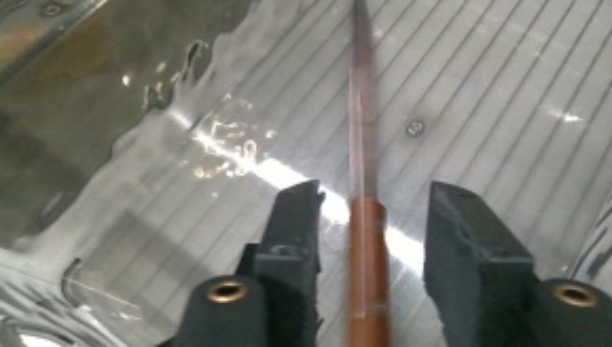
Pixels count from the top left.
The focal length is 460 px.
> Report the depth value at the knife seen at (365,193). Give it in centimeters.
approx. 17.1 cm
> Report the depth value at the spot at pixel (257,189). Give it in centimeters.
approx. 17.6 cm
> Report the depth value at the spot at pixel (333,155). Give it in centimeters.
approx. 18.0 cm
